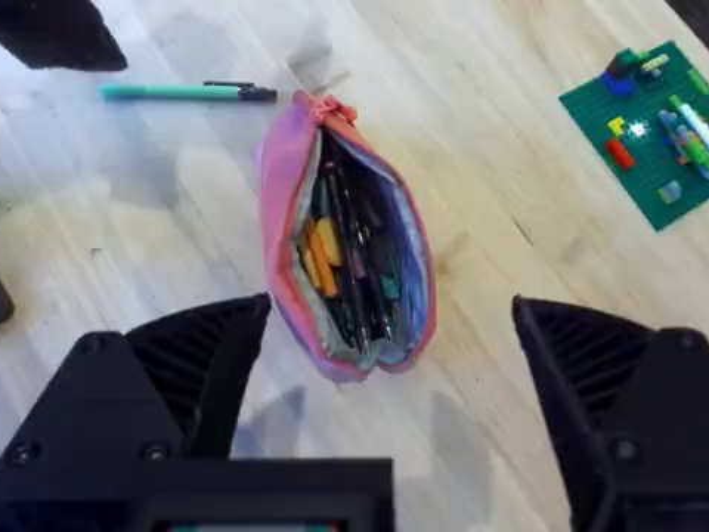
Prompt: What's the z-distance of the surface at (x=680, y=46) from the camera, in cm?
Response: The z-distance from the camera to the surface at (x=680, y=46) is 55.2 centimeters.

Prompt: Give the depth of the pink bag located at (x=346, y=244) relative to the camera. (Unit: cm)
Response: In this image, the depth of the pink bag located at (x=346, y=244) is roughly 41.9 centimeters.

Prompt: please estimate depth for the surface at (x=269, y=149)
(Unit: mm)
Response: From the viewpoint of this photo, the surface at (x=269, y=149) is 430 millimeters away.

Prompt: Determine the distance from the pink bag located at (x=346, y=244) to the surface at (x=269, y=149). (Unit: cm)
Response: The distance of the pink bag located at (x=346, y=244) from the surface at (x=269, y=149) is about 9.7 centimeters.

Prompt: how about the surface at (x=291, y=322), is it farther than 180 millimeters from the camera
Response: yes

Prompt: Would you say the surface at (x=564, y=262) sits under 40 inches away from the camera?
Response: yes

